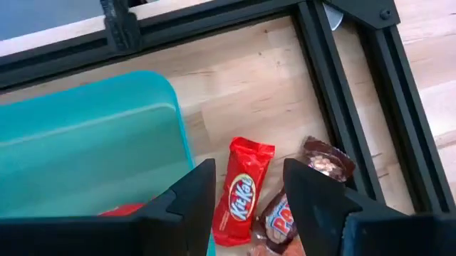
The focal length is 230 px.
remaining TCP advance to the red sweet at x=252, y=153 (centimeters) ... 7.8
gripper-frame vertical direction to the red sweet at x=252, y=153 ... down
